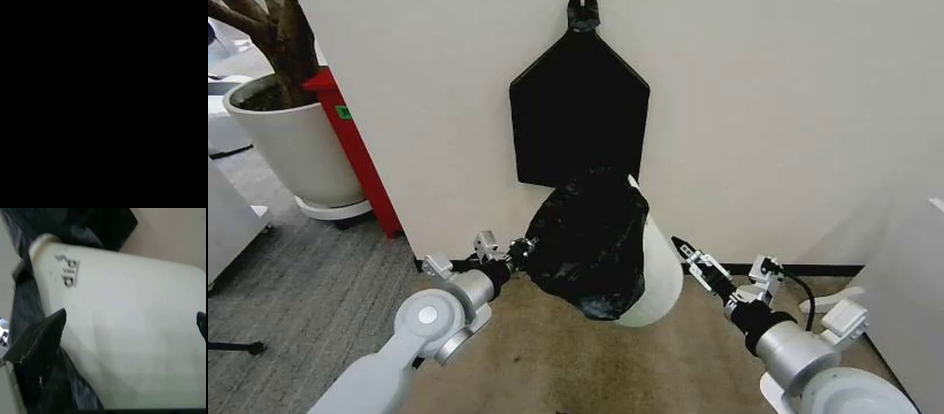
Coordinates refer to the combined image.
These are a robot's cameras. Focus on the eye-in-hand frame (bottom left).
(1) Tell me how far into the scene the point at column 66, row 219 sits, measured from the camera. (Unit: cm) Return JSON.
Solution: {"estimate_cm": 40.2}
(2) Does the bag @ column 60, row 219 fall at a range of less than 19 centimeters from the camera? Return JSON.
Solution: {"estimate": false}
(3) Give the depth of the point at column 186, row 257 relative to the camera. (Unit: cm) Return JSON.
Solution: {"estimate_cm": 46.7}
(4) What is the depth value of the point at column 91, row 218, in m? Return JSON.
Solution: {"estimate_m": 0.396}
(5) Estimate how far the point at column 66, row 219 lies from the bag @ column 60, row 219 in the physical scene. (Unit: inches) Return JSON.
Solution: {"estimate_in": 0.6}
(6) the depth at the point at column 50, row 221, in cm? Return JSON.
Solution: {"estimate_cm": 40.9}
